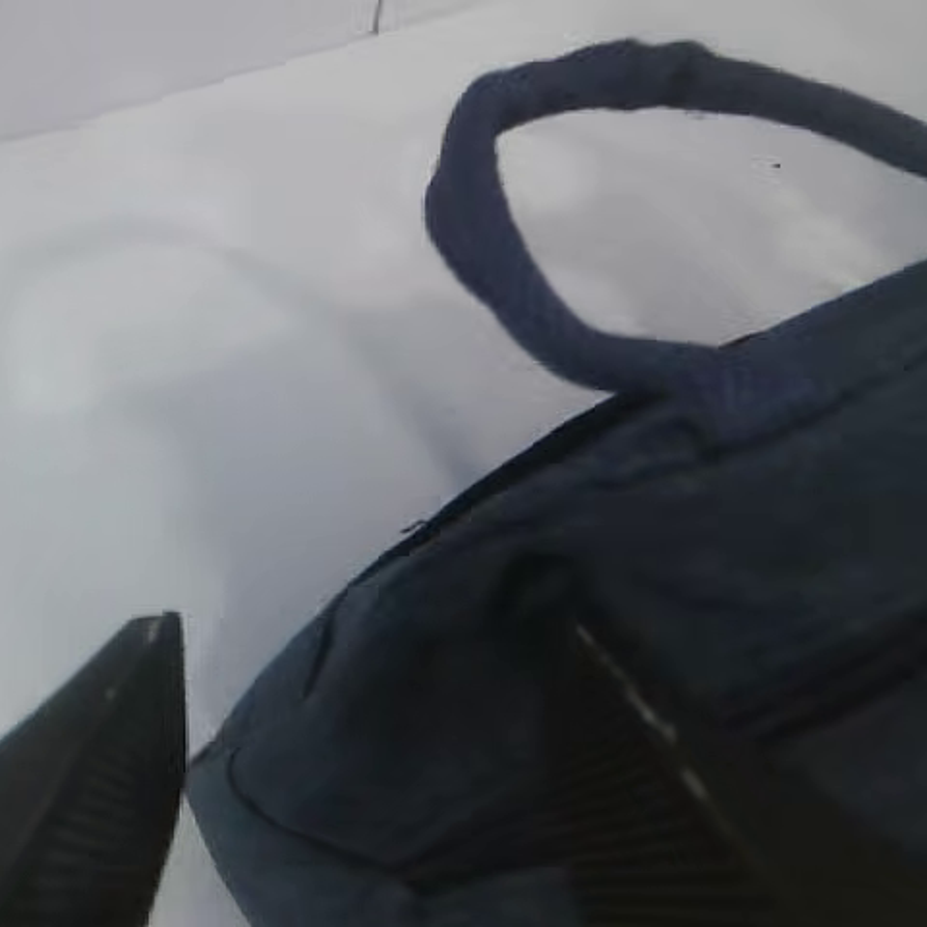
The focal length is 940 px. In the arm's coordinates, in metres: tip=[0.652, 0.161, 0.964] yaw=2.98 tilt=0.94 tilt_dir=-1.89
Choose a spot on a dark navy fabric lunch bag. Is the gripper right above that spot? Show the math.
Dark navy fabric lunch bag: pixel (649, 686)
Spot straight below the gripper: (231, 871)
Gap right in the picture ≈ 0.022 m
Gap up in the picture ≈ -0.006 m (measured in the arm's xy plane; from this camera angle, the point appears above the landing spot)
Picture right, in the arm's axes = (cos(yaw), sin(yaw)) = (cos(2.98), sin(2.98)) = (-0.987, 0.161)
Picture up, in the arm's axes = (-sin(yaw), cos(yaw)) = (-0.161, -0.987)
Move = gap right * picture right + gap up * picture up = 0.022 * (-0.987, 0.161) + (-0.006) * (-0.161, -0.987) = (-0.021, 0.009) m
Goal = tip + move = (0.652, 0.161) + (-0.021, 0.009) = (0.631, 0.170) m
Length of the move = sqrt((-0.021)^2 + 0.009^2) = 0.023 m
Lined up (within 0.02 m)? 0.023 >= 0.02, so no
